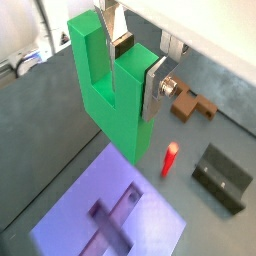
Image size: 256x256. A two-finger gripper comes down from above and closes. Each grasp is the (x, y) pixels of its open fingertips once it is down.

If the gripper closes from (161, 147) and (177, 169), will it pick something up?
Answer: Yes

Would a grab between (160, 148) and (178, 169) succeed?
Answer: Yes

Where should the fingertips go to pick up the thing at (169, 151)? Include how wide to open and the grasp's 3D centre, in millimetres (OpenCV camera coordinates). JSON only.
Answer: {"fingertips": [[161, 152], [178, 162]], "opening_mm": 43, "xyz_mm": [109, 51, 381]}

